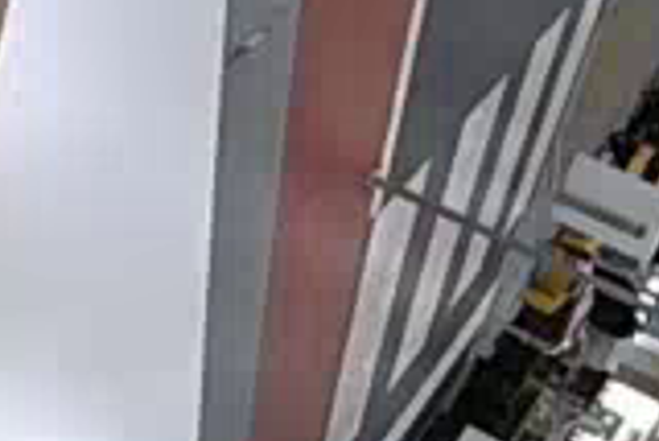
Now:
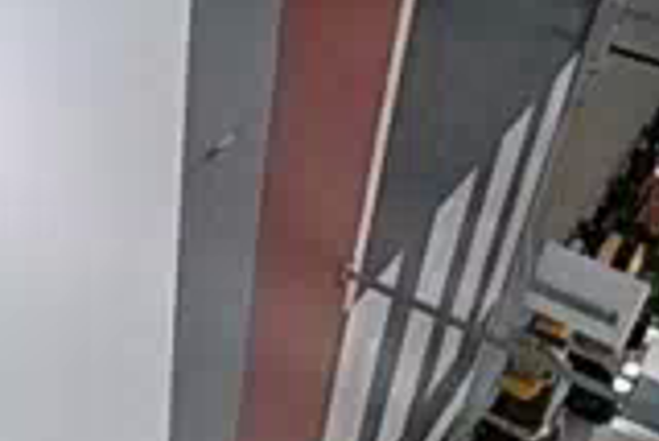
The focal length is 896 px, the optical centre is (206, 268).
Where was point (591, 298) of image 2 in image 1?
[618, 211]
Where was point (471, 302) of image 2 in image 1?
[498, 213]
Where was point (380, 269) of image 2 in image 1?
[408, 177]
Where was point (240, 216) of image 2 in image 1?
[268, 119]
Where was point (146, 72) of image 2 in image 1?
out of view
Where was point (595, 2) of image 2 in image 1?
out of view
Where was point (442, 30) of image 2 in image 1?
out of view
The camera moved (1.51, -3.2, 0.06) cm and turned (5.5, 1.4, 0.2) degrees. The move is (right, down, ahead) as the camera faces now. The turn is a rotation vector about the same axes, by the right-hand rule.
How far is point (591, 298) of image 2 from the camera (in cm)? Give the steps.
Match in image 1: (618, 211)
Lens distortion: small
With the camera's turn undone = (618, 211) rotated by (-5.5, -1.4, -0.2) degrees = (591, 296)
Parallax in y = 296 − 298 = -2 px, too small to triangulate
Depth by eye ≈ 746.6 cm
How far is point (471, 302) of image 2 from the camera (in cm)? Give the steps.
Match in image 1: (498, 213)
Lens distortion: small
With the camera's turn undone = (498, 213) rotated by (-5.5, -1.4, -0.2) degrees = (474, 298)
Parallax in y = 298 − 302 = -4 px, too small to triangulate
Depth by eye ≈ 641.4 cm
